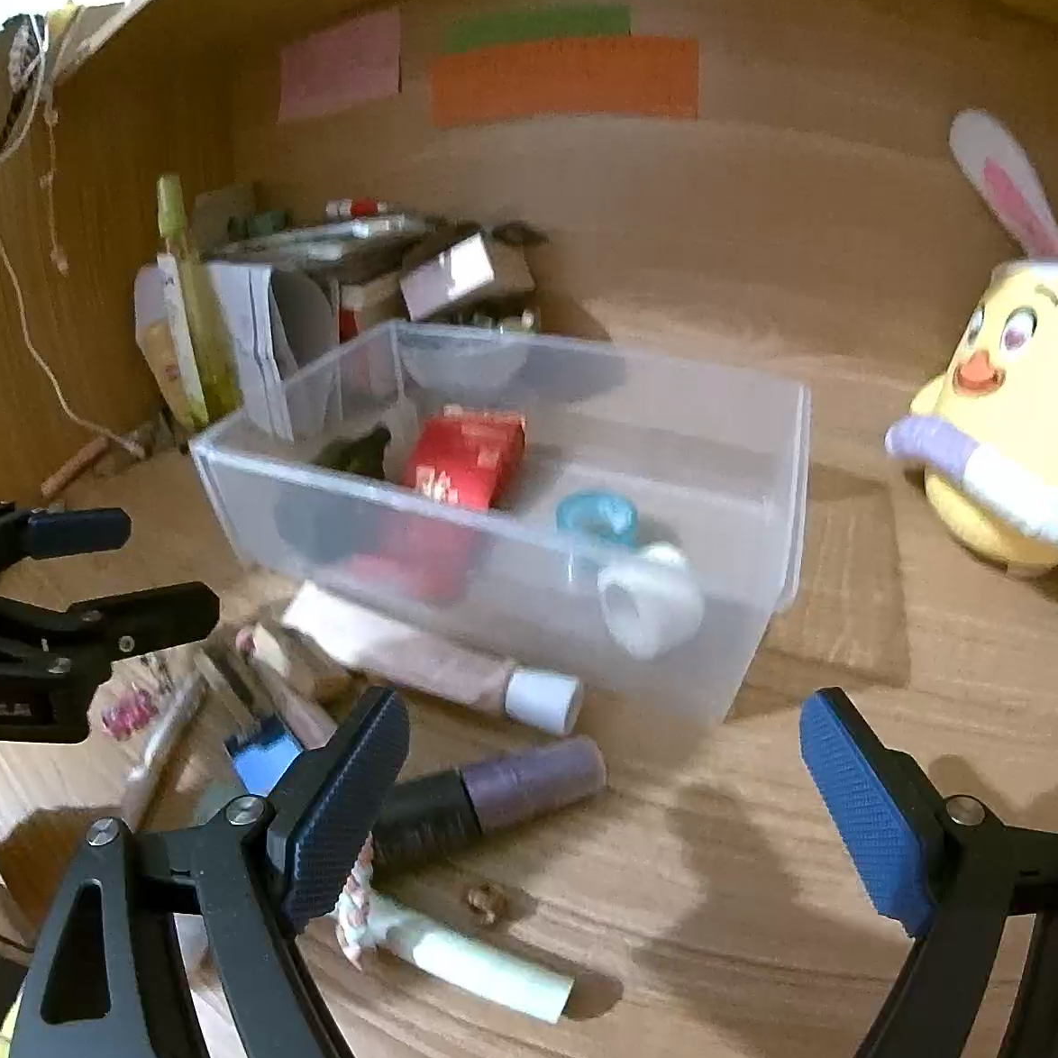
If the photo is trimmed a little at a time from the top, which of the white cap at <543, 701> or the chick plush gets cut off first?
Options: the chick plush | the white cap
the chick plush
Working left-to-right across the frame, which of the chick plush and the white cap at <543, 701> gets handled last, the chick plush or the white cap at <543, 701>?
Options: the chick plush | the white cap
the chick plush
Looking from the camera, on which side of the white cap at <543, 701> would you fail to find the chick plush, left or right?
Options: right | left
left
